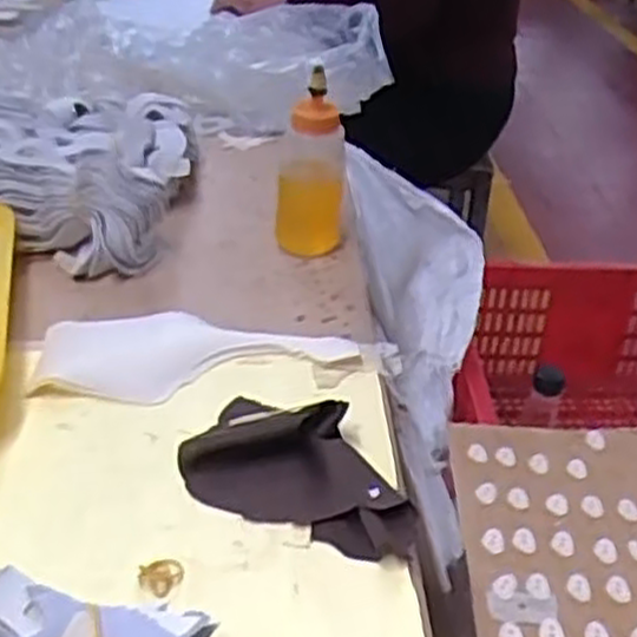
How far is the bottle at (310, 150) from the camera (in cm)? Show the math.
Edge pixels: (316, 64), (308, 258)
Physical size ≈ 14.8 cm
Apparent size = √((316 - 308)² + (258 - 64)²) = 194 px
Focal length ≈ 920 px
Depth = focal length · physical size / apparent size = 920 · 14.8 / 194 = 70.2 cm
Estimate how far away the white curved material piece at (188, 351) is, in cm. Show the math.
Edge pixels: (30, 377), (359, 347)
Physical size ≈ 21.3 cm
Apparent size = √((359 - 30)² + (377 - 347)²) = 330 px
Depth = focal length · physical size / apparent size = 920 · 21.3 / 330 = 59.4 cm
